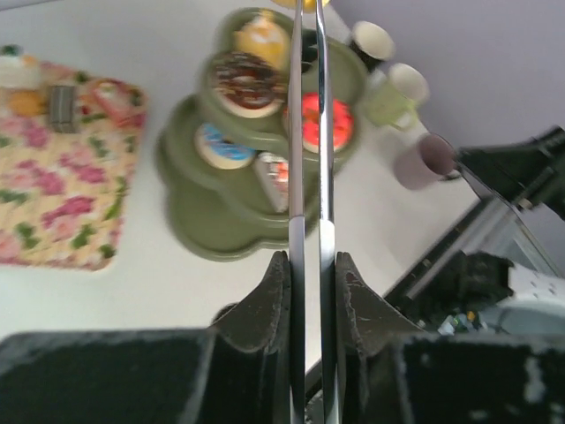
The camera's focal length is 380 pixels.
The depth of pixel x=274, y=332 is 7 cm.
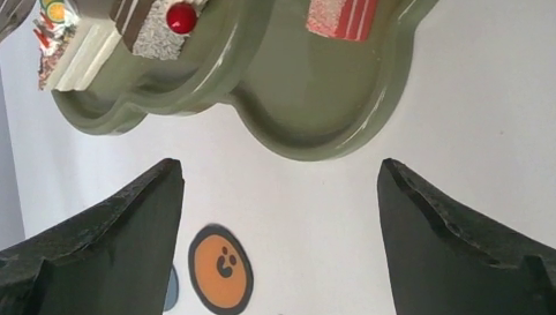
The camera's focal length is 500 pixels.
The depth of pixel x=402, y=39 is 29 cm.
